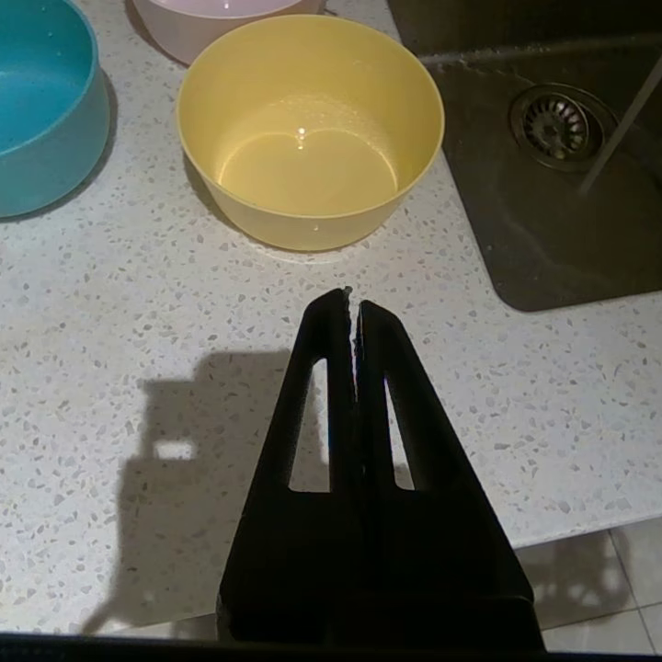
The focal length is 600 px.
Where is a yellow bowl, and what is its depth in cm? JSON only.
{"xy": [309, 104], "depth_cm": 33.4}
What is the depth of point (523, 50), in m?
0.381
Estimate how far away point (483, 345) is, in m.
0.288
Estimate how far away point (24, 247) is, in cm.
30.0
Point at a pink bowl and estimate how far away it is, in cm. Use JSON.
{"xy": [174, 30], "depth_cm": 32.4}
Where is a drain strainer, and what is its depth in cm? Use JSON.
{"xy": [558, 118], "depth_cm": 35.8}
